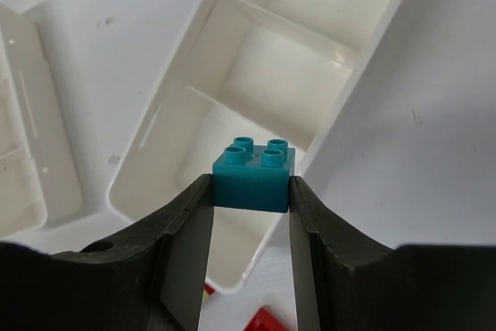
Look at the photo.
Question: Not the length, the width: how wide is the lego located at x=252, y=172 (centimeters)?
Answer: Roughly 3.2 centimeters.

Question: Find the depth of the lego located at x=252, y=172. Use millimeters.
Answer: Roughly 142 millimeters.

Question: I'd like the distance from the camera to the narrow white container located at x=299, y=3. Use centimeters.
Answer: Roughly 34.6 centimeters.

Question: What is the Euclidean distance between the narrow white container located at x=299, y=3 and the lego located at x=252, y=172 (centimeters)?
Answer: Roughly 25.5 centimeters.

